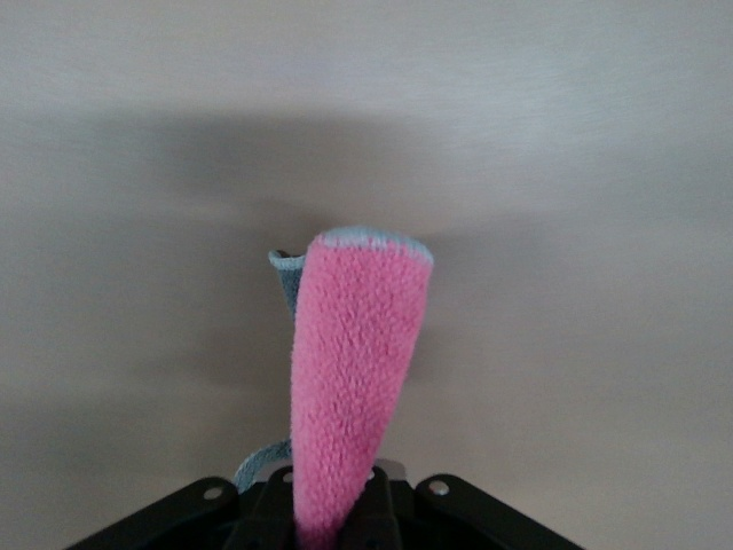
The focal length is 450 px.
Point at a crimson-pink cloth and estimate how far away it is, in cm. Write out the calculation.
Pixel: (362, 295)
Edges: (292, 381), (397, 401)
Size in the image = sqrt((397 - 292)^2 + (401 - 381)^2) = 107 px
Actual size ≈ 2.5 cm
Depth = focal length * actual size / size in the image = 450 * 2.5 / 107 = 10.5 cm
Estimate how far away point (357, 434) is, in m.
0.098
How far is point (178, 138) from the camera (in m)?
0.177
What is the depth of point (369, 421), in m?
0.102
